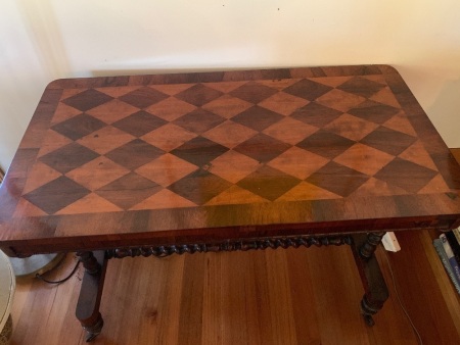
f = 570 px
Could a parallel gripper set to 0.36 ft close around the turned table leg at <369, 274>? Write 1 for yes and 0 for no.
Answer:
1
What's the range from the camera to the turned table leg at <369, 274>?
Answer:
about 6.0 ft
